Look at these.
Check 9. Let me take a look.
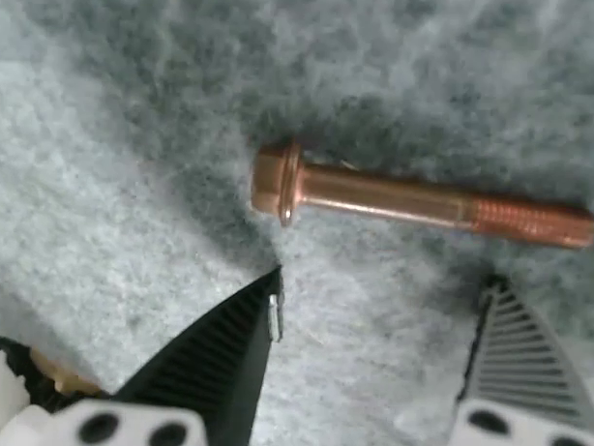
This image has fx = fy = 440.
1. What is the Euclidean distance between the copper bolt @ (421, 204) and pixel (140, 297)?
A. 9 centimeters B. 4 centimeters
A
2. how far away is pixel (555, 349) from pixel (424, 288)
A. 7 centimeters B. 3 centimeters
B
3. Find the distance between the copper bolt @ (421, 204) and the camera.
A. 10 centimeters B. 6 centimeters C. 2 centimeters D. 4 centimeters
A
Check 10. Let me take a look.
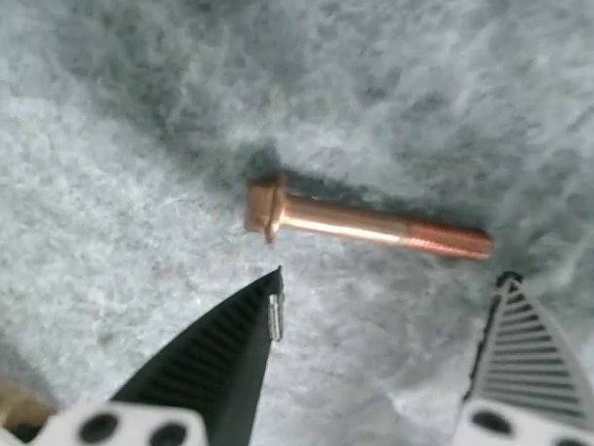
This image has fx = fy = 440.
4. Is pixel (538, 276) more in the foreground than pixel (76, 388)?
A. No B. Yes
B
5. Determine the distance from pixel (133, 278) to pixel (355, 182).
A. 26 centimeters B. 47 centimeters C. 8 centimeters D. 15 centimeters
C
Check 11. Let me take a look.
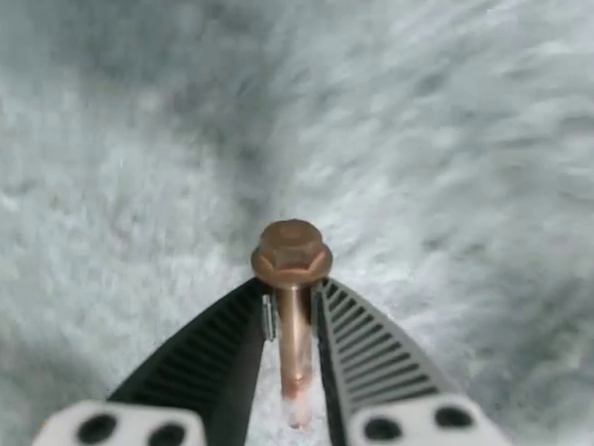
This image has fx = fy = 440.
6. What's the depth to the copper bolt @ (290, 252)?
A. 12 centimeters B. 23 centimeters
A
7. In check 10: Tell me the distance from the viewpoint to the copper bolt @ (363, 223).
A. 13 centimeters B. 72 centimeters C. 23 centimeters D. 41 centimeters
A
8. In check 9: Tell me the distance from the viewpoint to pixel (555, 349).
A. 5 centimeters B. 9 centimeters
B
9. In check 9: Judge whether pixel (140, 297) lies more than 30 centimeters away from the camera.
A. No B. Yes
A
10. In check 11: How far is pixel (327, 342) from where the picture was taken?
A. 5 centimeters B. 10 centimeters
B
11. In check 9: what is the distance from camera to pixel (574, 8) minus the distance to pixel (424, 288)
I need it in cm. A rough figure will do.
-4 centimeters
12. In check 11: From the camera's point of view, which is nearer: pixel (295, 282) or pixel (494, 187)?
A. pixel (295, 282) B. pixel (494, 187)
A
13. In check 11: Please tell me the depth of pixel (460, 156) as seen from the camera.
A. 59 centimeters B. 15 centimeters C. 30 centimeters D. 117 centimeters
B
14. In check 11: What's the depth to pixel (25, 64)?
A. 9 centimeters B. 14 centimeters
B
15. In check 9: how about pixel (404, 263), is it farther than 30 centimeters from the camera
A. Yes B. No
B
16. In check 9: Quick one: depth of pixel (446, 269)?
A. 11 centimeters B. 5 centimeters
A
